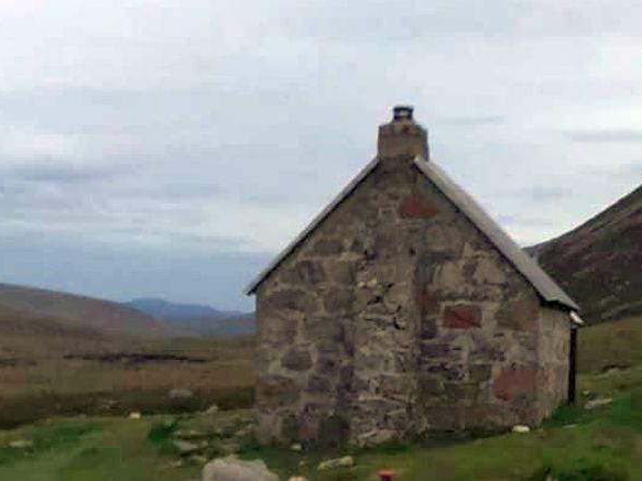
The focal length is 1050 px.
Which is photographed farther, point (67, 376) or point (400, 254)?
point (67, 376)

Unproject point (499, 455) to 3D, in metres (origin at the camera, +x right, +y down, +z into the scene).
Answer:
(2.52, 3.04, 14.78)

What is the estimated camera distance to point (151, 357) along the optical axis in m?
55.2

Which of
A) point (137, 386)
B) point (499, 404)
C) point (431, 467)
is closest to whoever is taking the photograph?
point (431, 467)

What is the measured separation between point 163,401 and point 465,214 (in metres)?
16.6

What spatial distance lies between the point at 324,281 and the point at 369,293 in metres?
1.21

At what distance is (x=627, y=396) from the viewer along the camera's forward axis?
58.1 feet

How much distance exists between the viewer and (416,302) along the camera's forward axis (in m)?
18.4

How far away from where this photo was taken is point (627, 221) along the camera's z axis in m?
65.1

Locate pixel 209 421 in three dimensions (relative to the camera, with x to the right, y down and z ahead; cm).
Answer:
(-239, 388, 2272)

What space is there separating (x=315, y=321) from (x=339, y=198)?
2.29 metres

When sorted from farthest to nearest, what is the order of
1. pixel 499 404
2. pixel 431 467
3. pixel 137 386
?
pixel 137 386
pixel 499 404
pixel 431 467

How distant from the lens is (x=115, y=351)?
58.8m

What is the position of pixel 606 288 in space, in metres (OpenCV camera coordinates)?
(14.57, 2.48, 53.17)

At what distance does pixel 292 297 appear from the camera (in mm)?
19479

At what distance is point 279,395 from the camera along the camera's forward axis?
19.5m

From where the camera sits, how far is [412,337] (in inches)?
716

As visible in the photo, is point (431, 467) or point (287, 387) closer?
point (431, 467)

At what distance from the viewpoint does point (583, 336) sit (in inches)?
1570

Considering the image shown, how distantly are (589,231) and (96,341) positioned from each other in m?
34.5

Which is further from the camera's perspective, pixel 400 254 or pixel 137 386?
pixel 137 386

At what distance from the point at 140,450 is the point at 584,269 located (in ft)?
143

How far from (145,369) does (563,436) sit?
33.5 meters
